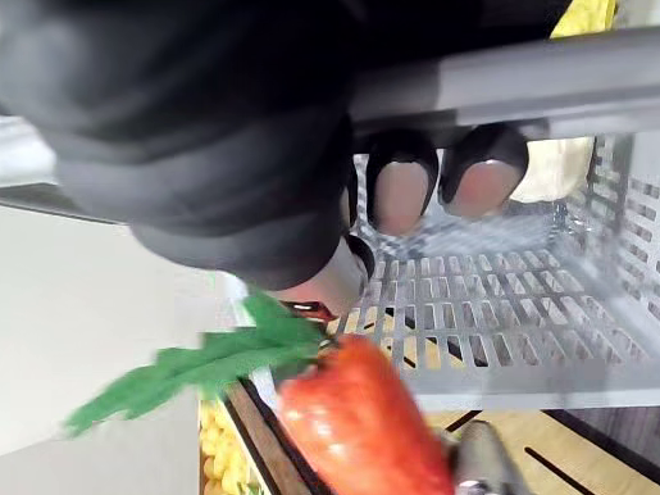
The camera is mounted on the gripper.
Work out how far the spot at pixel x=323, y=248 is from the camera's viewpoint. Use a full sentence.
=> The estimated depth of the spot at pixel x=323, y=248 from the camera is 0.084m.
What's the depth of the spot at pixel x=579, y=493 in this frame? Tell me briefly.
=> The camera depth at the spot at pixel x=579, y=493 is 0.617m.
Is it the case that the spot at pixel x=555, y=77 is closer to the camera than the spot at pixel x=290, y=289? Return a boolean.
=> true
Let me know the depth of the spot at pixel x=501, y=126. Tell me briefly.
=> The spot at pixel x=501, y=126 sits 0.085m from the camera.
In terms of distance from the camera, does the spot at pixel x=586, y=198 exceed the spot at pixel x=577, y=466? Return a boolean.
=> false
